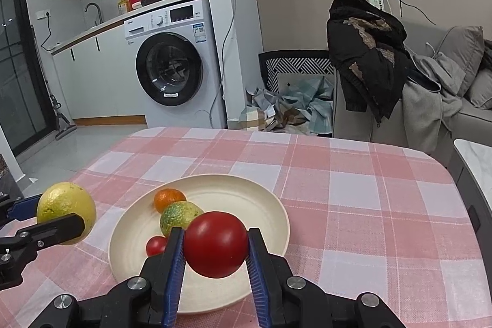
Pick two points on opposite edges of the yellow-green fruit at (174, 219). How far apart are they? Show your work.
Real span ≈ 4.7 cm
Edge pixels: (161, 231), (192, 203)
Apparent span = √((192 - 161)² + (231 - 203)²) = 42 px
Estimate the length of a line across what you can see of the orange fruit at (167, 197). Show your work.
Real span ≈ 3.8 cm
Edge pixels: (154, 205), (180, 191)
Apparent span = √((180 - 154)² + (205 - 191)²) = 30 px
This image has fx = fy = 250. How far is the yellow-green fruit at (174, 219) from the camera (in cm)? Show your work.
Depth = focal length × real span / apparent span = 250 × 4.7 / 42 = 28.0 cm
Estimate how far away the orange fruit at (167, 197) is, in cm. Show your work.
Depth = focal length × real span / apparent span = 250 × 3.8 / 30 = 31.7 cm
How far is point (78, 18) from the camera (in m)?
2.437
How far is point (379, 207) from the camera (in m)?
0.282
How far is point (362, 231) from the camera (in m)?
0.258
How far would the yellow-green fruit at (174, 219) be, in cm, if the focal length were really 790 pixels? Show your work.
Depth = focal length × real span / apparent span = 790 × 4.7 / 42 = 88.4 cm
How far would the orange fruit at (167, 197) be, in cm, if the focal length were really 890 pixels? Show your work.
Depth = focal length × real span / apparent span = 890 × 3.8 / 30 = 112.7 cm
